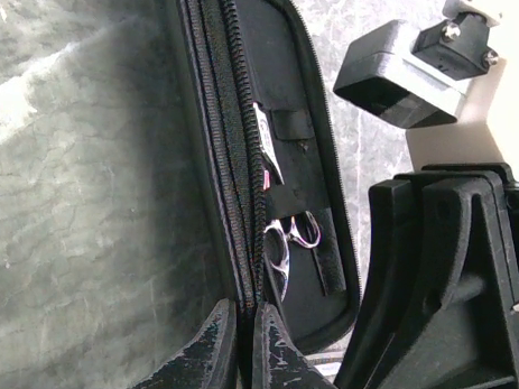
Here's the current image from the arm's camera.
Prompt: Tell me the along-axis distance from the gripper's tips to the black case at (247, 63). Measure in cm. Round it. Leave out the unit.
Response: 16

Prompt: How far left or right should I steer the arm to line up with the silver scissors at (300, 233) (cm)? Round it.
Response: 2 right

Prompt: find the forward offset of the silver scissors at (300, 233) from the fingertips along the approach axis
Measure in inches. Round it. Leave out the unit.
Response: 4

